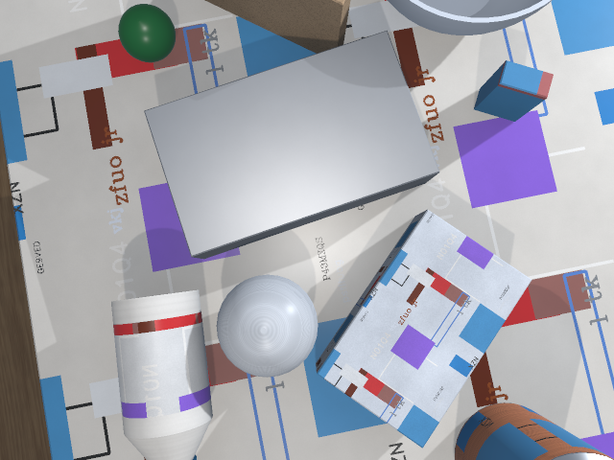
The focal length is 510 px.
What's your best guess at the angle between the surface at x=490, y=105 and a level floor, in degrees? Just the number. 90
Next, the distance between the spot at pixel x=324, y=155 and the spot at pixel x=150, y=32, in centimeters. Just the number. 14.9
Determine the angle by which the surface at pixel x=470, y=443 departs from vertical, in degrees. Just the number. 0
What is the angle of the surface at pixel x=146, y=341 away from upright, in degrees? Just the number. 89
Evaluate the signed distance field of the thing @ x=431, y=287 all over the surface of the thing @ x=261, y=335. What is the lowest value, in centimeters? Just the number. 1.1
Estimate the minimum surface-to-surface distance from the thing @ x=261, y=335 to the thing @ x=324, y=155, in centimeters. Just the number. 2.5
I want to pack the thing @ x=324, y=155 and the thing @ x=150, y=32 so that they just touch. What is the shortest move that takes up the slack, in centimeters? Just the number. 4.4
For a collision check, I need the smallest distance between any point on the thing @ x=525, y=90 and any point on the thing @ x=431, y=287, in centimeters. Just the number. 9.3
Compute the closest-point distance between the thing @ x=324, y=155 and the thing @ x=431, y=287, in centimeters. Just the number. 2.0
